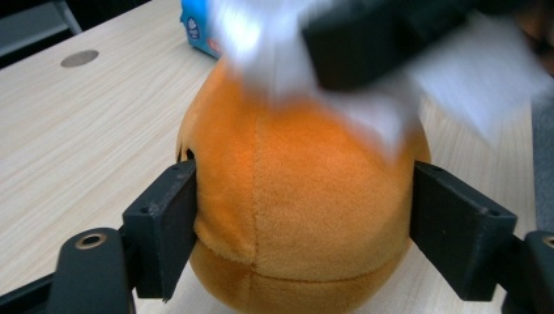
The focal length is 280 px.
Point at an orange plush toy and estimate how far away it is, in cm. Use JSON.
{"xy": [302, 225], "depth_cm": 7.4}
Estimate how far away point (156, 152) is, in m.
0.243
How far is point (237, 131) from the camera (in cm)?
7.9
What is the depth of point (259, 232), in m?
0.074
